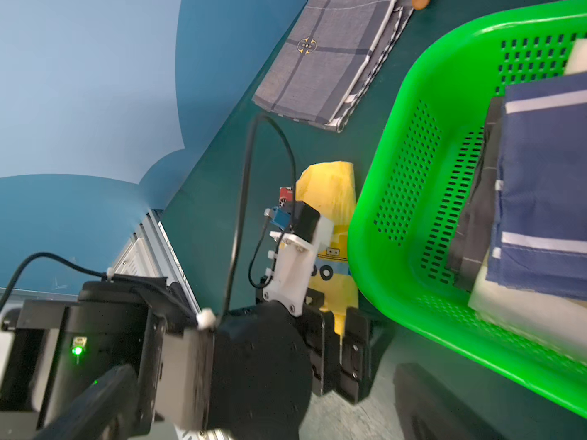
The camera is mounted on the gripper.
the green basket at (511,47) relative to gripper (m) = right: 0.224, up: 0.114 and forward: 0.228
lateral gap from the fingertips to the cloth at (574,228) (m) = right: 0.234
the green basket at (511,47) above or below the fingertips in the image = above
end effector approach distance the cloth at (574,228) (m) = 0.124
